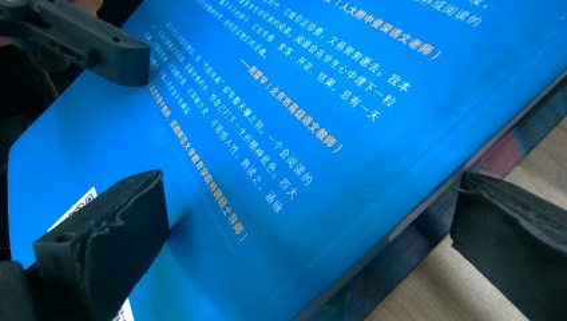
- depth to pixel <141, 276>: 0.071 m
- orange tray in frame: false
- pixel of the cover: <281, 134>
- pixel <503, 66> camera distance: 0.071 m
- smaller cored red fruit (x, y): not visible
